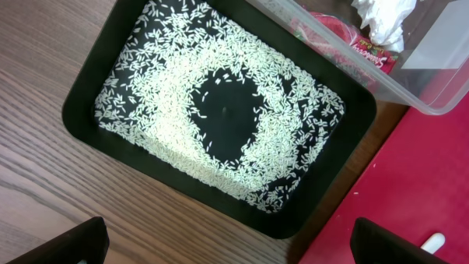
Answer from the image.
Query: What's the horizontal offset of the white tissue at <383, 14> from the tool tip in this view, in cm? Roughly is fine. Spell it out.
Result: right fifteen centimetres
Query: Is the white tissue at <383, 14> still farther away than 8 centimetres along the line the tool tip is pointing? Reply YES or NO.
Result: YES
